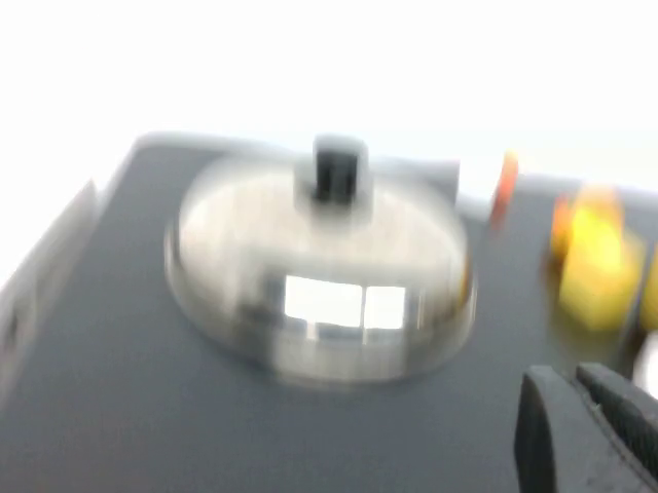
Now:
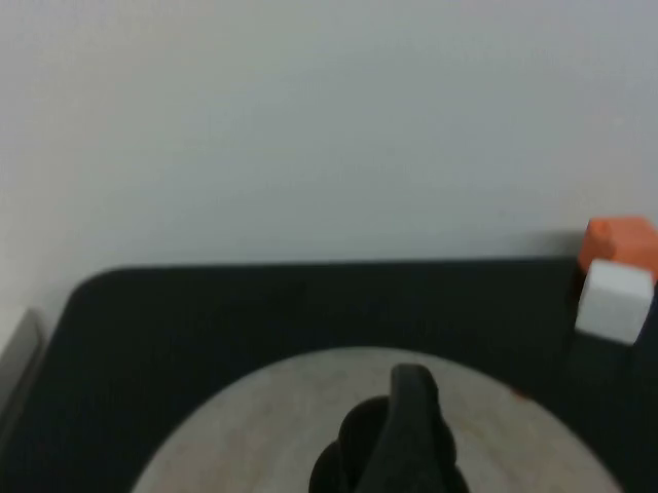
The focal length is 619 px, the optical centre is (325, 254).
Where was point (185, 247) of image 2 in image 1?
[206, 131]
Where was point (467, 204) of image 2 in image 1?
[397, 123]
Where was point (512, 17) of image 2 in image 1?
out of view
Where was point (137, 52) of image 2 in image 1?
out of view
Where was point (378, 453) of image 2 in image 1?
on the gripper
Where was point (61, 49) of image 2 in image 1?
out of view
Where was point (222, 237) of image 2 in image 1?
[232, 127]
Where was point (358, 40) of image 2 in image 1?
out of view
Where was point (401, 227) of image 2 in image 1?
[353, 135]
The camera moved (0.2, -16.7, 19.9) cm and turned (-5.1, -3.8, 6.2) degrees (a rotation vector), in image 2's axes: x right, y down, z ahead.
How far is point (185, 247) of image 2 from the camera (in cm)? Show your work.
Same point in image 1: (206, 131)
Lens distortion: small
Corrected for the turn = (206, 131) rotated by (5.1, 3.8, -6.2) degrees = (230, 86)
Parallax in y = 86 − 247 = -161 px
Pixels from centre = 86 − 254 = -168 px
Depth = (focal length × move down − pixels from centre × move ahead) / parallax = (619 × (-16.7) − (-168) × 19.9) / (-161) = (-10337.3 − (-3343.2)) / (-161) = -6994.1 / (-161) = 43.4 cm
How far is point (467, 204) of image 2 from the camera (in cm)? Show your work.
Same point in image 1: (397, 123)
Lens distortion: small
Corrected for the turn = (397, 123) rotated by (5.1, 3.8, -6.2) degrees = (423, 53)
Parallax in y = 53 − 204 = -151 px
Pixels from centre = 53 − 254 = -201 px
Depth = (focal length × move down − pixels from centre × move ahead) / parallax = (619 × (-16.7) − (-201) × 19.9) / (-151) = (-10337.3 − (-3999.9)) / (-151) = -6337.4 / (-151) = 42.0 cm
